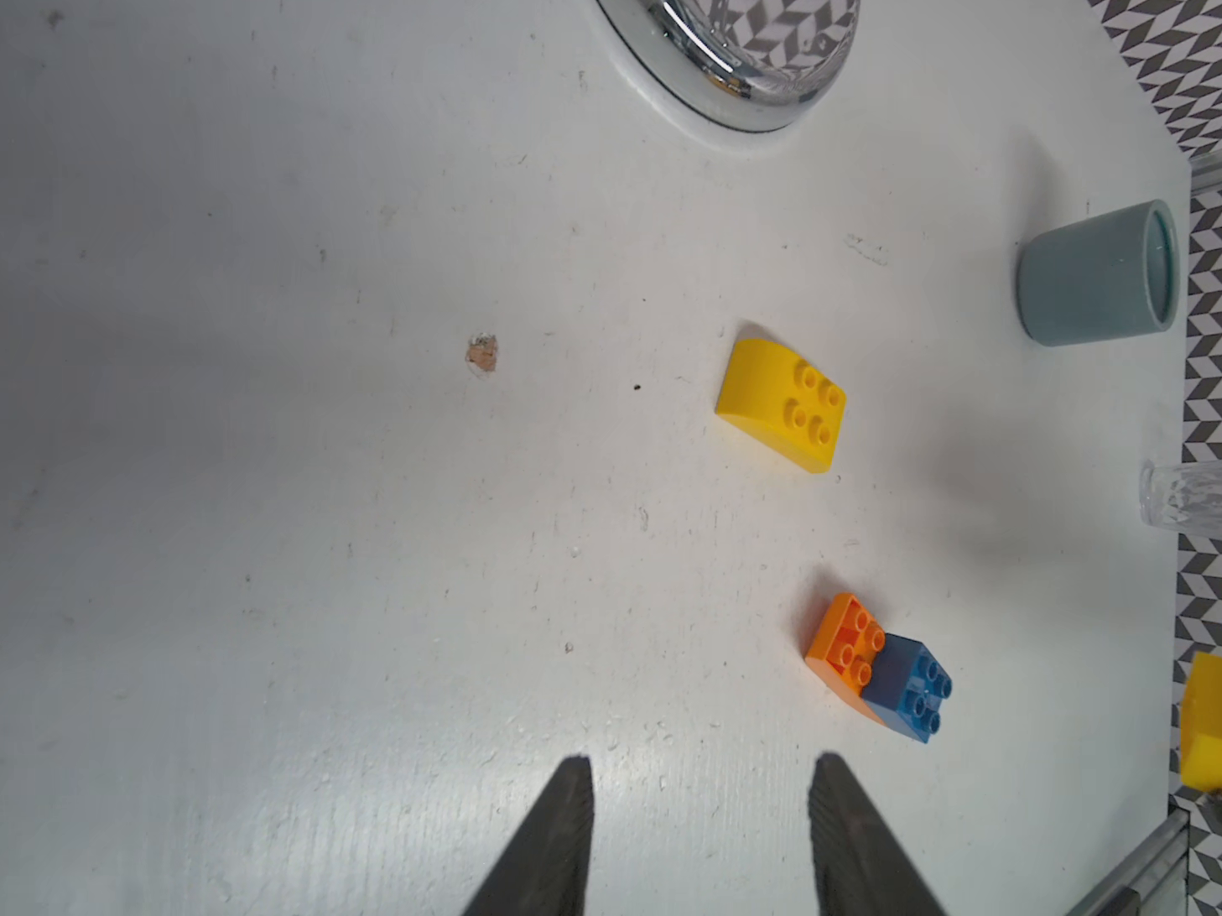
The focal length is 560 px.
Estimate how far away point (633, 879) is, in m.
0.208
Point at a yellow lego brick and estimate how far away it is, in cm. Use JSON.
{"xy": [779, 403], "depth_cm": 23.0}
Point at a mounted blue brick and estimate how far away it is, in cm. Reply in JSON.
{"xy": [907, 690], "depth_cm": 25.2}
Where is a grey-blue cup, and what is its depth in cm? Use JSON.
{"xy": [1098, 271], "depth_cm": 35.7}
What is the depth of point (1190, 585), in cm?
67.3
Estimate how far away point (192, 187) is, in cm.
13.6
